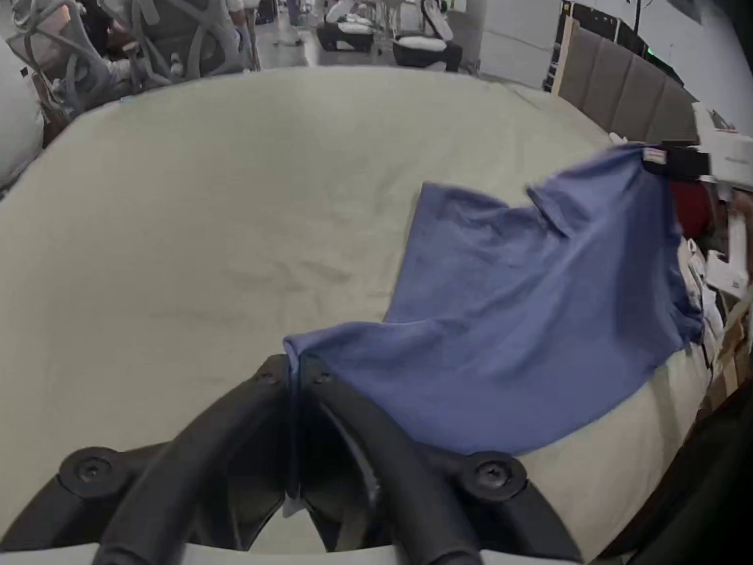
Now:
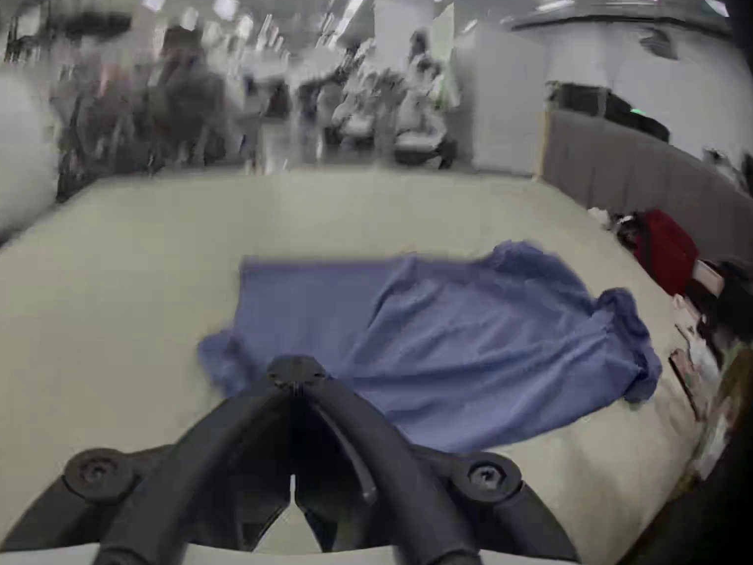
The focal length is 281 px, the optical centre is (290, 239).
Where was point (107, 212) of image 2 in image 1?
[104, 135]
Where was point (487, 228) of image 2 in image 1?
[524, 138]
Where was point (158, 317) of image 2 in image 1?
[197, 244]
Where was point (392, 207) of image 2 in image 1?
[426, 107]
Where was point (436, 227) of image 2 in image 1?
[476, 131]
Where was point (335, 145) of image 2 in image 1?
[330, 46]
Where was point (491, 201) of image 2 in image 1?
[519, 110]
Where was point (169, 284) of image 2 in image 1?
[200, 202]
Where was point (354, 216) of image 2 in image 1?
[390, 115]
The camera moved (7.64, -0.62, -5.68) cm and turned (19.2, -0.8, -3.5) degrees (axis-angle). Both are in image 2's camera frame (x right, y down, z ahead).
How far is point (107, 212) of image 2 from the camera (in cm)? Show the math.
Same point in image 1: (104, 135)
Lens distortion: too large to triangulate
Depth by eye: about 71.5 cm
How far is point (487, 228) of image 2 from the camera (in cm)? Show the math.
Same point in image 1: (524, 138)
Lens distortion: too large to triangulate
Depth by eye: about 54.8 cm
